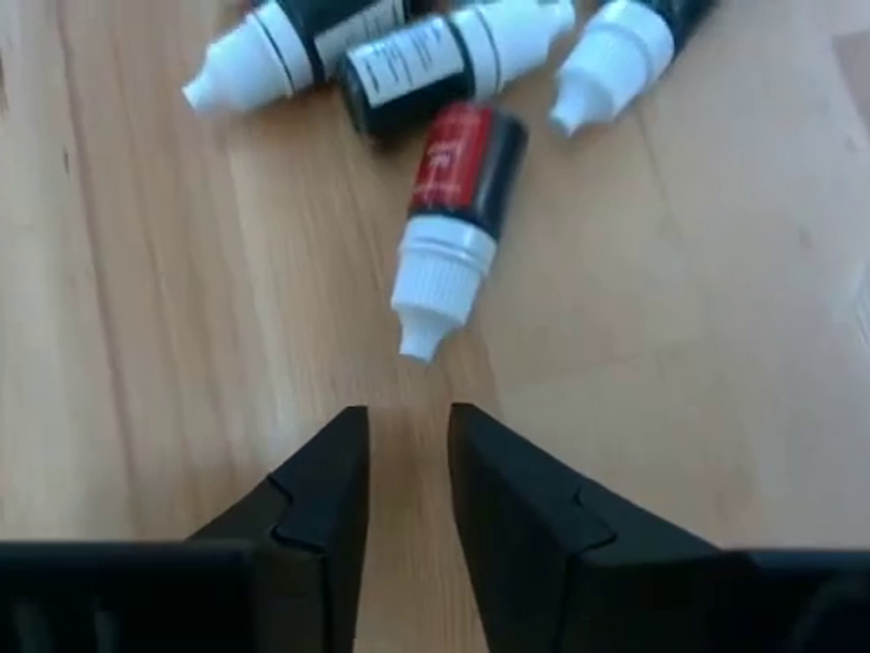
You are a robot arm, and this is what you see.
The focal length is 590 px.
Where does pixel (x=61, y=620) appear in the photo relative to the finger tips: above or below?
below
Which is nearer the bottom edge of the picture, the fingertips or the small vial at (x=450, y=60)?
the fingertips
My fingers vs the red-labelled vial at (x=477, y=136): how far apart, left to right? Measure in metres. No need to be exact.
0.01 m to the right
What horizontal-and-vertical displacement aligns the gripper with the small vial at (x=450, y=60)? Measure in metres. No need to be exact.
0.01 m to the right, then 0.07 m up
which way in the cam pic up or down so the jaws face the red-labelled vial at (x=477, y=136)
up
